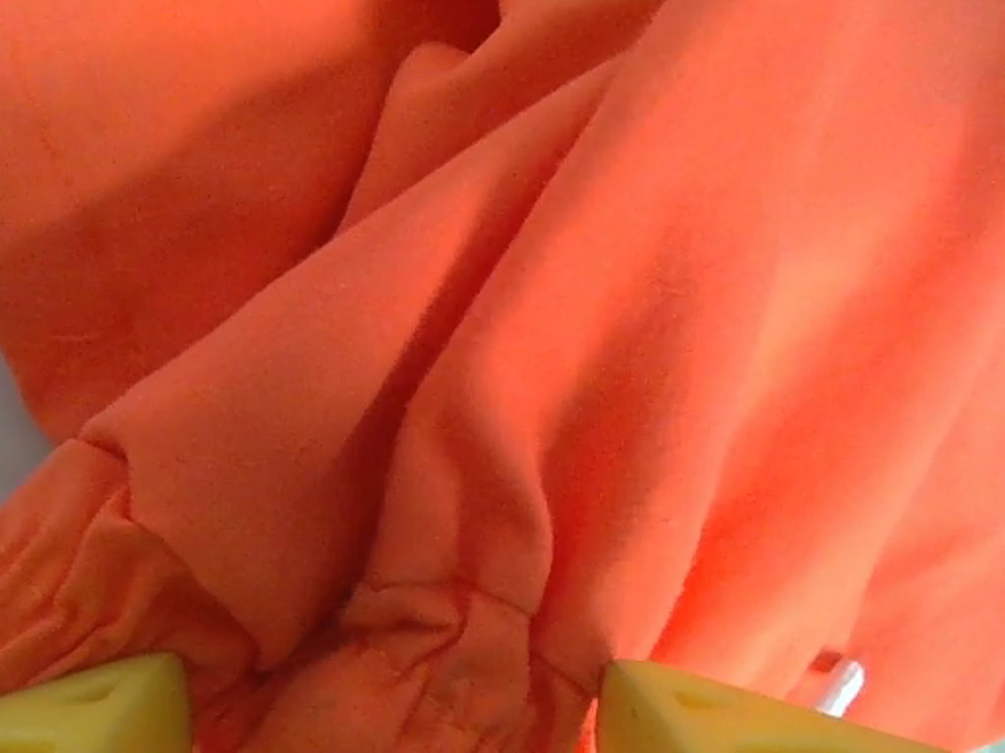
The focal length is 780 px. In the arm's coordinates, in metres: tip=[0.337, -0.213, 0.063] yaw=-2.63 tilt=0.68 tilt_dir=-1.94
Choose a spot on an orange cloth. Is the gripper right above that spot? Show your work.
Orange cloth: pixel (490, 313)
Where the gripper would land: (394, 695)
Offset right in the picture ~ 0.008 m
Offset up in the picture ~ 0.046 m
Picture right, in the arm's axes = (cos(yaw), sin(yaw)) = (cos(-2.63), sin(-2.63)) = (-0.872, -0.490)
Picture up, in the arm's axes = (-sin(yaw), cos(yaw)) = (0.490, -0.872)
Move = offset right * picture right + offset up * picture up = 0.008 * (-0.872, -0.490) + 0.046 * (0.490, -0.872) = (0.016, -0.044) m
Goal = tip + move = (0.337, -0.213) + (0.016, -0.044) = (0.353, -0.257) m
Distance to move = sqrt(0.016**2 + (-0.044)**2) = 0.047 m
Lined up (within 0.02 m)? 0.047 >= 0.02, so no
